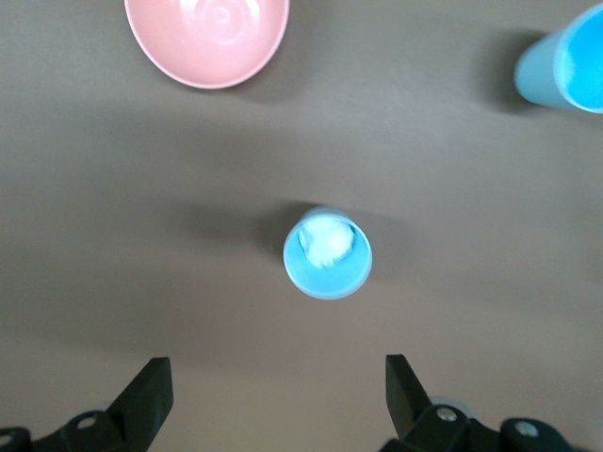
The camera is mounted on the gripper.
| the bright-inside blue cup at pixel (337, 282) left/right from fingers | Right: 5 cm |
| gripper advance to level with the bright-inside blue cup at pixel (337, 282) | 19 cm |
| the sky-blue cup at pixel (558, 56) horizontal side vs hand | Right |
| the pink bowl at pixel (212, 44) target offset from the fingertips | Left: 7 cm, then up: 21 cm, then forward: 19 cm |
